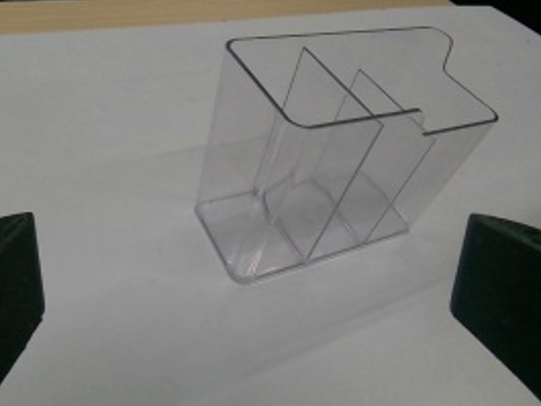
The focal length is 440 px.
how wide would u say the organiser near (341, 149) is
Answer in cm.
About 13.7 centimeters
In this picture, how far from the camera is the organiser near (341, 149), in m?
About 0.172 meters
